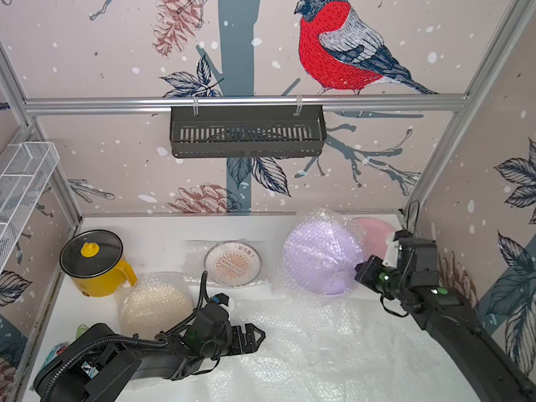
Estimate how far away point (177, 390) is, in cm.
84.1
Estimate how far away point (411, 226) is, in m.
1.252
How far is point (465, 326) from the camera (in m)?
0.529
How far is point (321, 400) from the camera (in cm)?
82.9
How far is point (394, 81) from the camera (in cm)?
93.2
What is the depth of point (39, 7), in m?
0.785
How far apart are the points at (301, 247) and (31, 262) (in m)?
0.768
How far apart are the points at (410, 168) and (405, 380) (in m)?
0.662
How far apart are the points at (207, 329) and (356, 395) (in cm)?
42.1
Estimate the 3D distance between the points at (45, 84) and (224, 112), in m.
0.475
